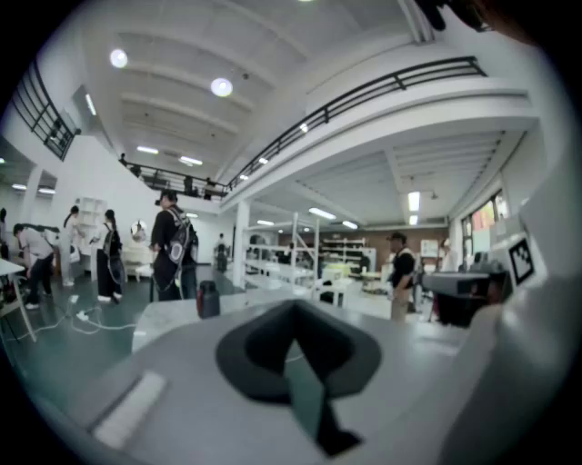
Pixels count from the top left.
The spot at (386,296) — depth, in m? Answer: Approximately 3.553 m.
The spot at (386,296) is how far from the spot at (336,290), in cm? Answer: Approximately 266.6 cm.
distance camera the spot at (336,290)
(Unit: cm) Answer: Approximately 225.8 cm.
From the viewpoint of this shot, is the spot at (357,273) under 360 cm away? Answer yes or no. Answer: No.
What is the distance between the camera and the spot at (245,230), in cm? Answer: Approximately 336.4 cm.
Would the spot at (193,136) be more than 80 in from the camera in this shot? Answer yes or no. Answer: Yes.
